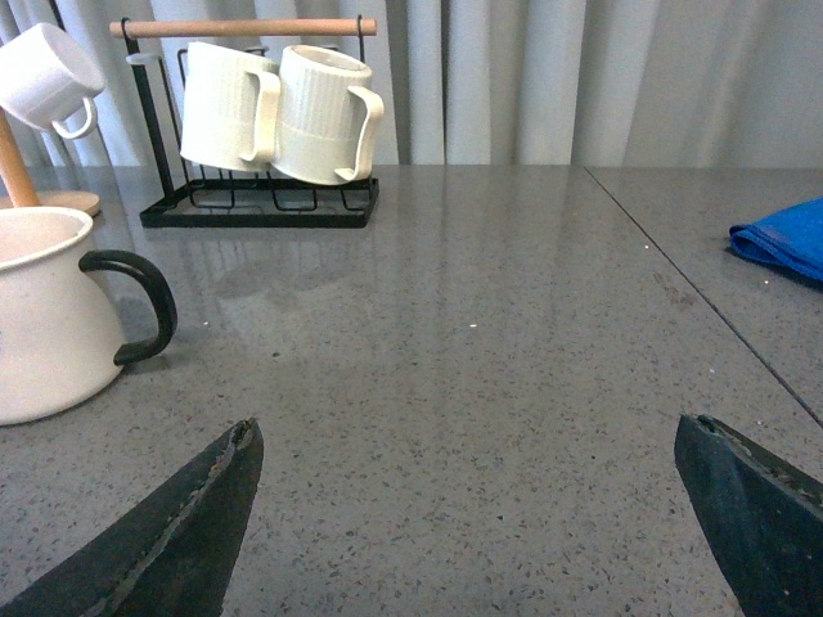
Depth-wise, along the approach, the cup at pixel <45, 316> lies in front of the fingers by 12.8 cm.
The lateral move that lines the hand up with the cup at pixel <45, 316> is 18.0 cm to the left.
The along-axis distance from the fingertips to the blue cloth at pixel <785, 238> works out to 29.9 cm.
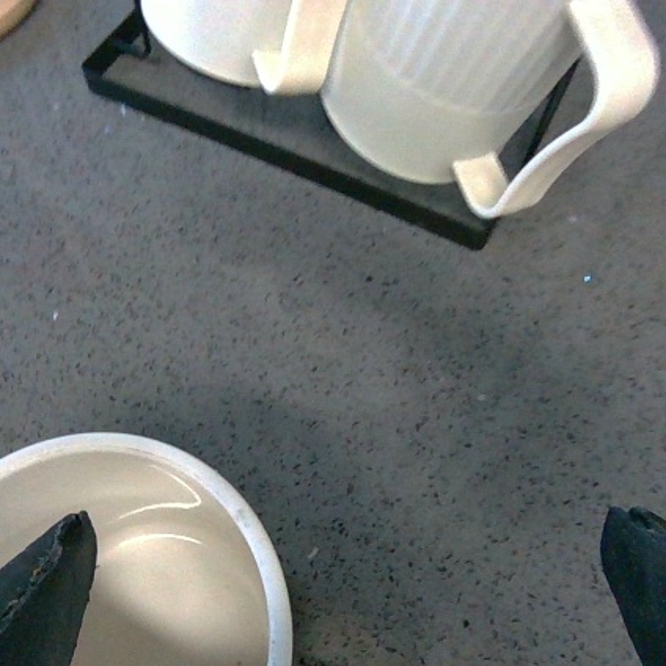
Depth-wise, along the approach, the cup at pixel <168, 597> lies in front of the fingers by 8.1 cm.
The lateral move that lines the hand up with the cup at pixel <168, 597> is 4.7 cm to the left.
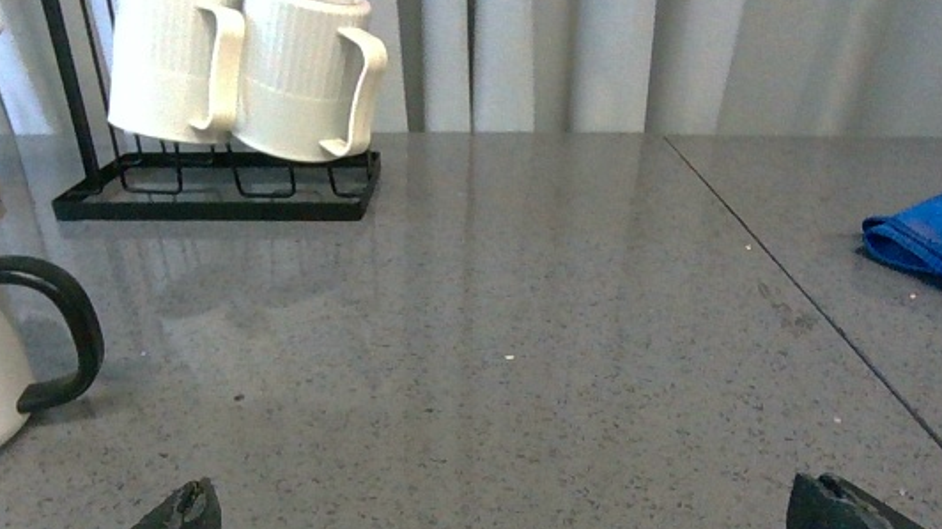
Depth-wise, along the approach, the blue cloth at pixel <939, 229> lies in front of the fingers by 30.5 cm.
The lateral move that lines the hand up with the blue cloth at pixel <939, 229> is 28.7 cm to the right.
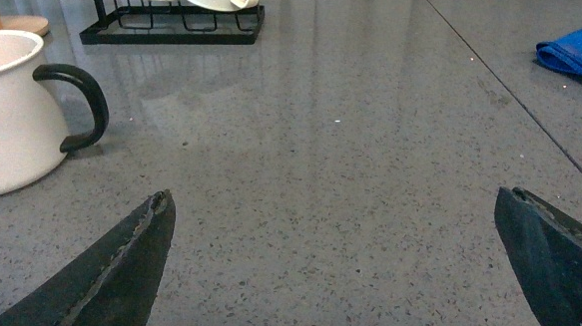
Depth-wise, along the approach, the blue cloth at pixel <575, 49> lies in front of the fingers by 30.6 cm.
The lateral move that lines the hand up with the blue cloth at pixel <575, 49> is 28.3 cm to the right.
